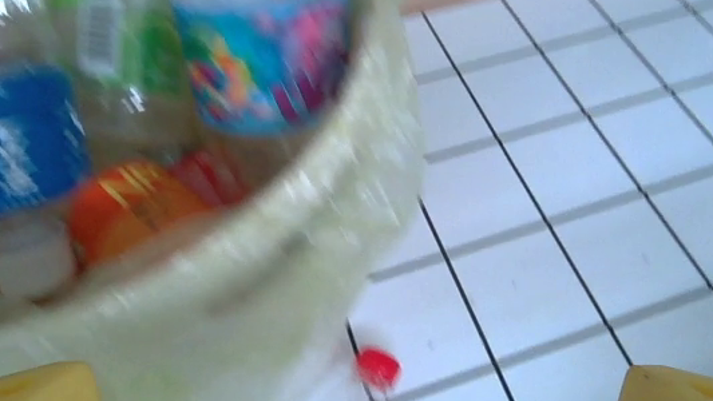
(1) Drag the white cap located at (30, 261) horizontally toward the nearest side edge of the frame. Which of its sides is at the back, right or left?
Solution: right
(2) Would the white cap located at (30, 261) appear on the right or left if this photo were shown unmirrored?
Solution: left
